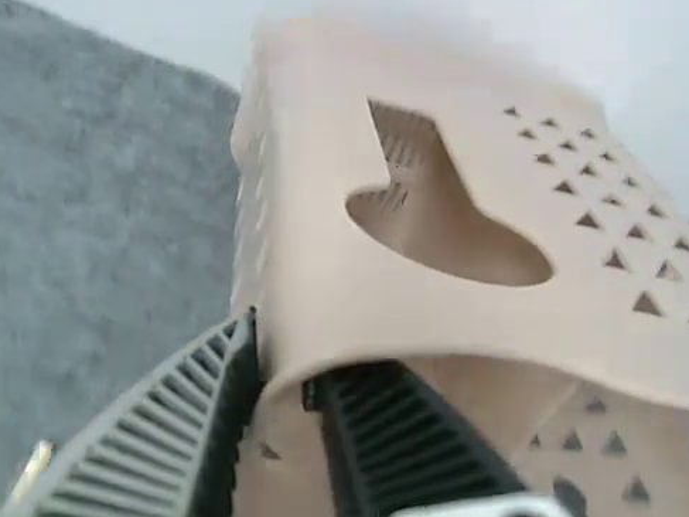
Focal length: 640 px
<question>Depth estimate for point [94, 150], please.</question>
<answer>Roughly 24.7 centimetres from the viewpoint.</answer>
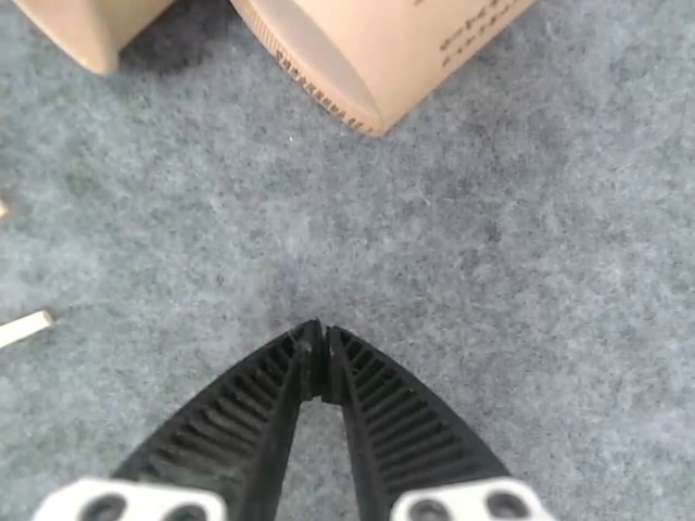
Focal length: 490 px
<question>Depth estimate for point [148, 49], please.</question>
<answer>Roughly 13.4 centimetres from the viewpoint.</answer>
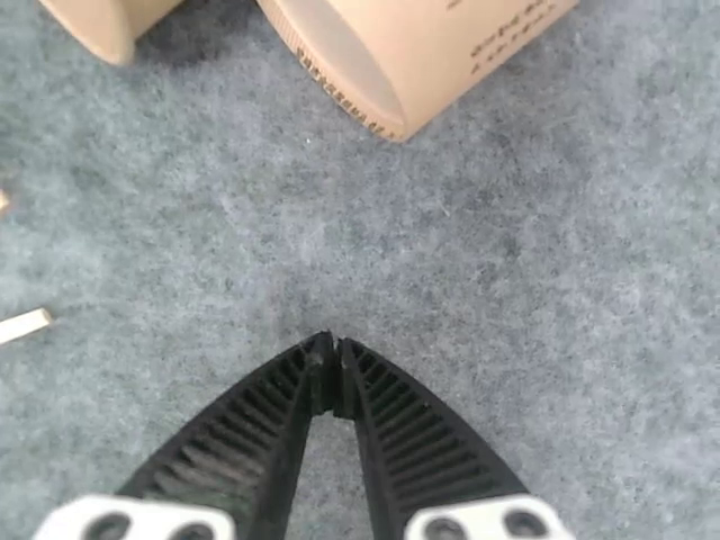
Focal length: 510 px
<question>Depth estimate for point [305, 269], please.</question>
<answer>Roughly 13.5 centimetres from the viewpoint.</answer>
